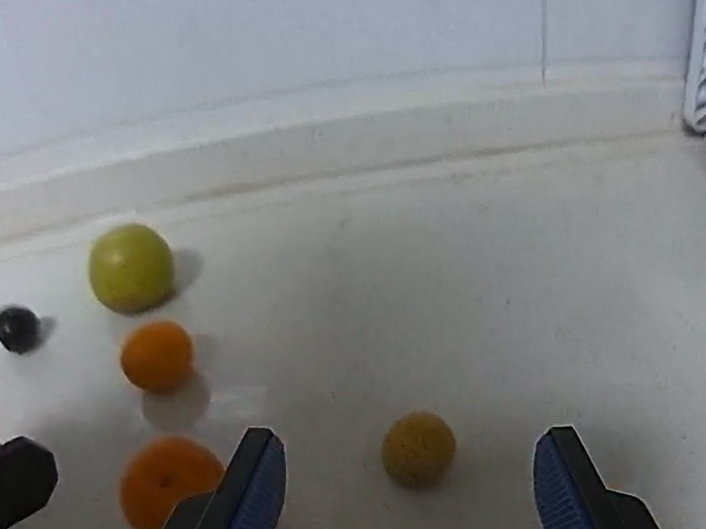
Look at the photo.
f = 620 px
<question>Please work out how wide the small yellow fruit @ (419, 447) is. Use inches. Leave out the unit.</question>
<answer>1</answer>
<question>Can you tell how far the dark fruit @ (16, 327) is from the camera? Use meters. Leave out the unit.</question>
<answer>0.28</answer>
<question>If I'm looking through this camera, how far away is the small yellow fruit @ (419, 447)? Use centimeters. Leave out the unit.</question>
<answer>21</answer>
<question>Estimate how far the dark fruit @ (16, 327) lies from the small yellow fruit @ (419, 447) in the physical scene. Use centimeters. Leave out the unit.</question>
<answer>23</answer>
